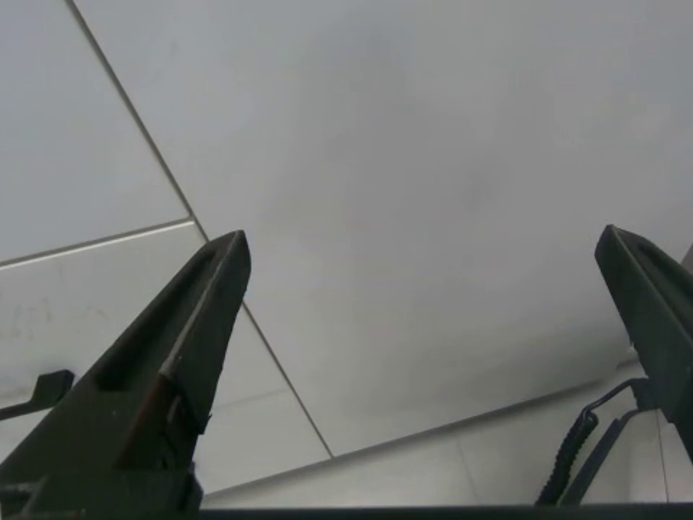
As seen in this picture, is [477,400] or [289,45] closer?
[289,45]

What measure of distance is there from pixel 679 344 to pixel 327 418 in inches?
16.71

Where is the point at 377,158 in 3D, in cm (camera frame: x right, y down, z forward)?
(1.6, -5.2, 24.3)

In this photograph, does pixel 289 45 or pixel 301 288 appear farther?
pixel 301 288

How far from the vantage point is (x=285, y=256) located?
0.933 ft

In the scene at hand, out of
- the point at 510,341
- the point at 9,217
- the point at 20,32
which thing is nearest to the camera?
the point at 20,32

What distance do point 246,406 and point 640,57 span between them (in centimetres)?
38.2

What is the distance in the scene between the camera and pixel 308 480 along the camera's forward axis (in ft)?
2.196

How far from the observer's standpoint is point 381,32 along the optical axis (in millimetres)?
195

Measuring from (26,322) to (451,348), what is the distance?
0.314 m

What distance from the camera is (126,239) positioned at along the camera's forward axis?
0.254m

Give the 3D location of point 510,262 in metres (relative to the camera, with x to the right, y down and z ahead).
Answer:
(0.121, 0.001, 0.340)

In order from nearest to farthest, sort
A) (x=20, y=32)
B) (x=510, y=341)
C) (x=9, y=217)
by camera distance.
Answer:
(x=20, y=32)
(x=9, y=217)
(x=510, y=341)

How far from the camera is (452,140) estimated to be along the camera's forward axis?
0.244m

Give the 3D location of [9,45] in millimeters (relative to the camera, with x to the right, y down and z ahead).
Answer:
(-119, -76, 179)

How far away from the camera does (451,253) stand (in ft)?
1.037

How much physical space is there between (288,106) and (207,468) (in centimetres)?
43.2

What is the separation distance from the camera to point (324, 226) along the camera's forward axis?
10.68 inches

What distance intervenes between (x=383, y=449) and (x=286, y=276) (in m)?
0.471

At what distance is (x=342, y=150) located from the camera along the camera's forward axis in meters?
0.236

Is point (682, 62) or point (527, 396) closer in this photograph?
point (682, 62)

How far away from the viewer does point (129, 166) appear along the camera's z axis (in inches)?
8.77

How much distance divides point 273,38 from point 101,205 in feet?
0.382
